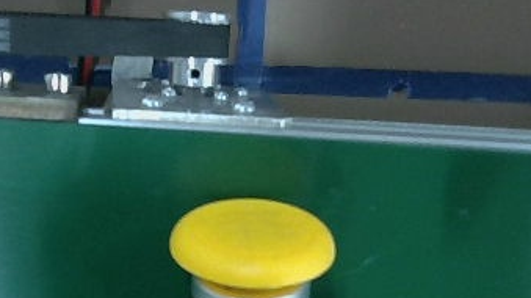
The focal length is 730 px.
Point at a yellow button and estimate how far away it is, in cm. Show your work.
Position in the image: (248, 243)
Endpoints: (169, 243), (334, 243)
Span in pixels = 334 − 169 = 165 px
True span ≈ 4.2 cm
Depth = focal length × true span / span in pixels = 730 × 4.2 / 165 = 18.6 cm
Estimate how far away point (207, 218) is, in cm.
18.8
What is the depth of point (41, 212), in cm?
19.1
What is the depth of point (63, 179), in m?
0.19
